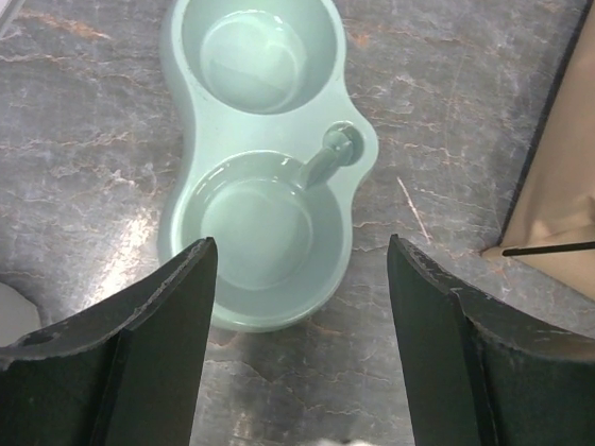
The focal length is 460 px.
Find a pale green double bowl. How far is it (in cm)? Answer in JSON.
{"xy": [265, 148], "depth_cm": 34.6}
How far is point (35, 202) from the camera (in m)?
0.354
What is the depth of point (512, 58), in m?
0.469
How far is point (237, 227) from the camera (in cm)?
38.0
